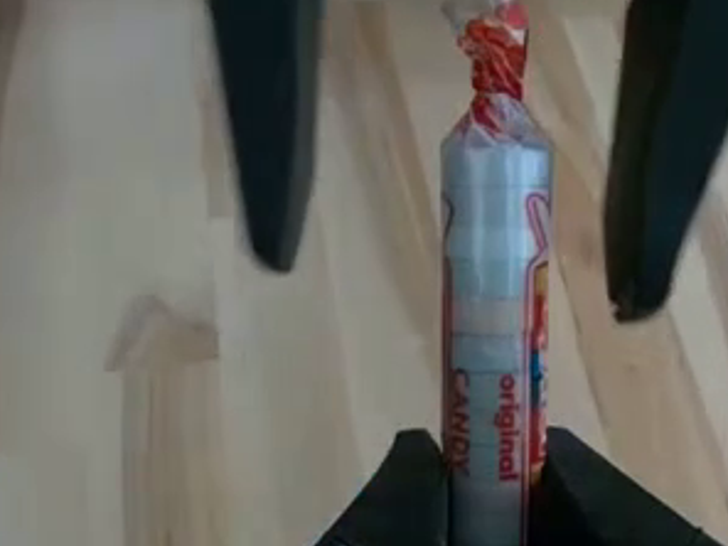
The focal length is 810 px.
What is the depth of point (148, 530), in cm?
25.3
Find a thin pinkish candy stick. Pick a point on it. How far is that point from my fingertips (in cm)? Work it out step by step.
Where the fingertips would meet: pixel (502, 475), depth ≈ 10.9 cm
Thin pinkish candy stick: pixel (490, 271), depth ≈ 8.8 cm
Ahead = object depth − fingertip depth = 8.8 − 10.9 = -2.1 cm
Right of the fingertips ≈ -0.3 cm
Down from the fingertips ≈ -2.6 cm
Total distance = √(ahead² + right² + down²) = √((-2.1)² + (-0.3)² + (-2.6)²) = 3.4 cm
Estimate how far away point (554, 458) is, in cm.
9.5
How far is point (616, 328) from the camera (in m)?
0.315
